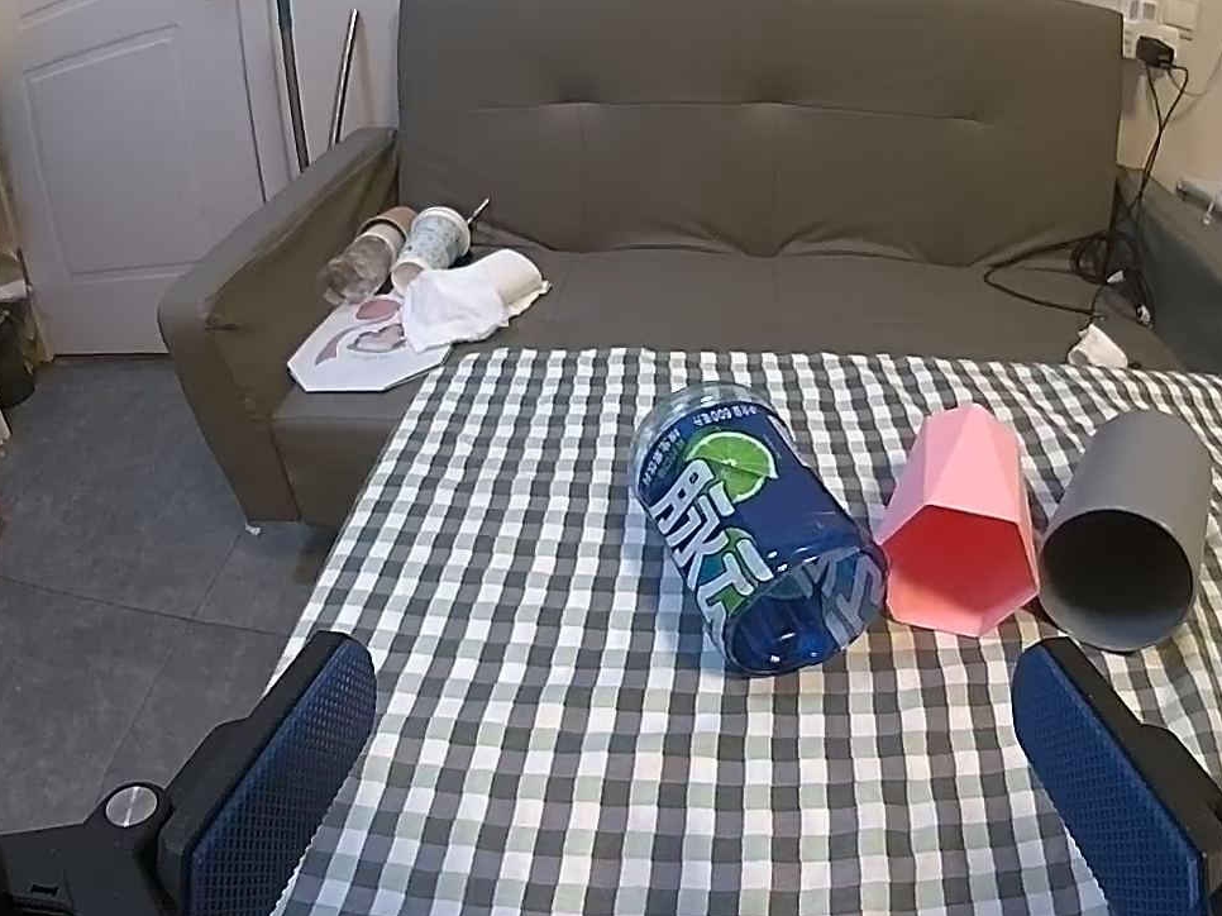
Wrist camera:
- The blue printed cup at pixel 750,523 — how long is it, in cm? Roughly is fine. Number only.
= 12
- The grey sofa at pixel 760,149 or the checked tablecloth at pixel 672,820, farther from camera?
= grey sofa
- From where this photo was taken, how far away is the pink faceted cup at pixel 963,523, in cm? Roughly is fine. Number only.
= 27
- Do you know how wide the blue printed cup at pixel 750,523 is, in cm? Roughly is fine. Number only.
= 6
